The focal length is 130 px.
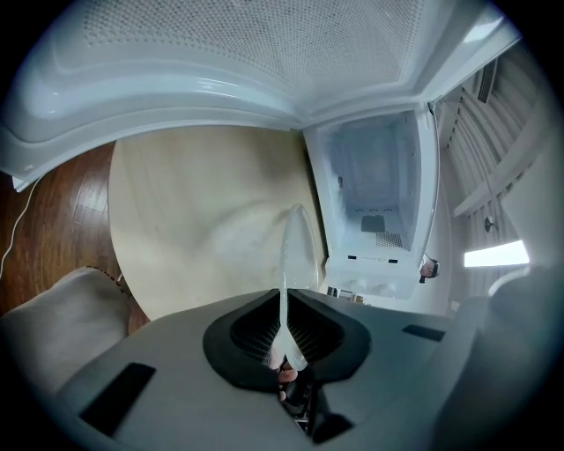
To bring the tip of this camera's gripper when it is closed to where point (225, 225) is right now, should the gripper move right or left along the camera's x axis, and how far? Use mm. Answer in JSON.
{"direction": "left", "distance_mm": 71}

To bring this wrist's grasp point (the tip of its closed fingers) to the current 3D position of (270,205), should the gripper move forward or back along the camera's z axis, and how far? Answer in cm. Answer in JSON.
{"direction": "forward", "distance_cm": 8.5}

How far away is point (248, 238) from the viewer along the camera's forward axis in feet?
0.534

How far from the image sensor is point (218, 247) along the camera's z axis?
130 mm

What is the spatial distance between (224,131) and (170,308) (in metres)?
0.191

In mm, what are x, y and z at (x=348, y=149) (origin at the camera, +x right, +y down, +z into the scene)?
(229, -269, 405)

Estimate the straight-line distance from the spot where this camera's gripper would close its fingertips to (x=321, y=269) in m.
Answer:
0.291

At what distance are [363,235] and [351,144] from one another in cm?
31.5

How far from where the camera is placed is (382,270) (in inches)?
10.62

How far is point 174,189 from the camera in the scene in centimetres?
9.6

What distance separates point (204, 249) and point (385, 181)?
0.550m

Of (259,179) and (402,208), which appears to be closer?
(259,179)

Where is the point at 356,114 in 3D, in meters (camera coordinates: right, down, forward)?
(0.119, -0.182, 0.163)

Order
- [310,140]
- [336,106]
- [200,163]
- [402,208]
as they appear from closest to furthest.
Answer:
[200,163] → [336,106] → [310,140] → [402,208]

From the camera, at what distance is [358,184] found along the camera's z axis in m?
0.453

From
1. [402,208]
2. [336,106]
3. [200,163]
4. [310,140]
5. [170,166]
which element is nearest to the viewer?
[170,166]

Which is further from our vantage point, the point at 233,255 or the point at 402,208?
the point at 402,208

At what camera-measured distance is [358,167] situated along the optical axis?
424 millimetres

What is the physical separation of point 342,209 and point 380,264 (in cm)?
19.3

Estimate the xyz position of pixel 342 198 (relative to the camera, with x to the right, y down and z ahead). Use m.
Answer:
(0.185, -0.084, 0.394)

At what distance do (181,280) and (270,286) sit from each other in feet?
0.419

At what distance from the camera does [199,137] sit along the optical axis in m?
0.107

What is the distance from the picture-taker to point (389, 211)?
398mm

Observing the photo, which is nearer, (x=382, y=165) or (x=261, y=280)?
(x=261, y=280)

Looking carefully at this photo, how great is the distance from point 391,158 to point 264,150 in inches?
17.06

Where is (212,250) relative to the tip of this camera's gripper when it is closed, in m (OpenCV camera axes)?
(-0.080, -0.028, 0.015)

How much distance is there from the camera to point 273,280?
20.1 cm
